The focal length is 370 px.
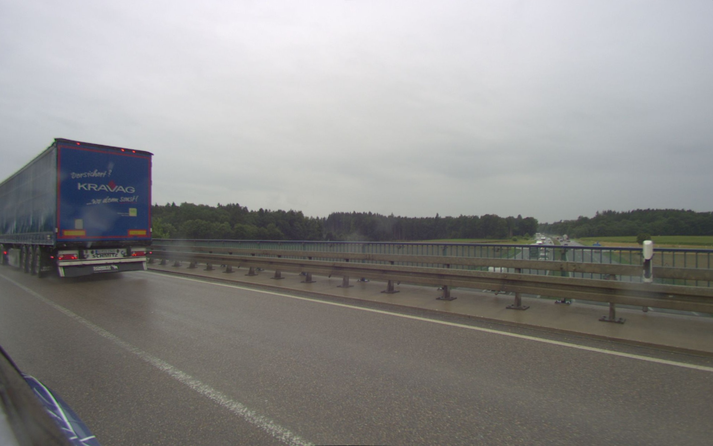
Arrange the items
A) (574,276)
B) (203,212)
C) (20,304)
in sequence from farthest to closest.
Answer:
1. (203,212)
2. (20,304)
3. (574,276)

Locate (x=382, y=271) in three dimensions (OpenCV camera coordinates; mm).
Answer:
(662, 1020, 7820)

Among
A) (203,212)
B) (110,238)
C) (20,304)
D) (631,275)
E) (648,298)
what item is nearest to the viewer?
(648,298)

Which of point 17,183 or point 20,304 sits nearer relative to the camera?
point 20,304

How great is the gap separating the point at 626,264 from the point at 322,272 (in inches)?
235

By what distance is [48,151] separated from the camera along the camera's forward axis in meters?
10.9

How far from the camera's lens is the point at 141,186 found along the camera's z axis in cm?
1088

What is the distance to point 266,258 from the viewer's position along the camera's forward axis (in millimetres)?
10549

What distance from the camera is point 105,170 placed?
10.1m

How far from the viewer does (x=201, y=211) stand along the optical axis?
1172 centimetres

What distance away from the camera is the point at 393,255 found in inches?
356

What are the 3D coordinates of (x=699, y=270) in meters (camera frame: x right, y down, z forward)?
(4.51, 0.61, 4.80)

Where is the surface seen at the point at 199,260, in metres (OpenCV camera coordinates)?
(-5.38, 1.33, 13.14)

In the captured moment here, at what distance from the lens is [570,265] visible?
5740 mm

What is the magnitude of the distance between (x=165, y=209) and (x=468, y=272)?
9.30 metres

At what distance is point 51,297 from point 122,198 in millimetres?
3014

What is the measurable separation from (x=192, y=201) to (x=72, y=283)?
13.5 feet

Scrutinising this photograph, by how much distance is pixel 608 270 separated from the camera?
543cm

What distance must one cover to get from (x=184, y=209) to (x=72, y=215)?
2.81 meters

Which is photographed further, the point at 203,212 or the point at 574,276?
the point at 203,212

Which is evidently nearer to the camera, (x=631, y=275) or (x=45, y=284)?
(x=631, y=275)

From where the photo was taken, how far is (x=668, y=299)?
187 inches

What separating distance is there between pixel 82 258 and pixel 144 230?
169 cm
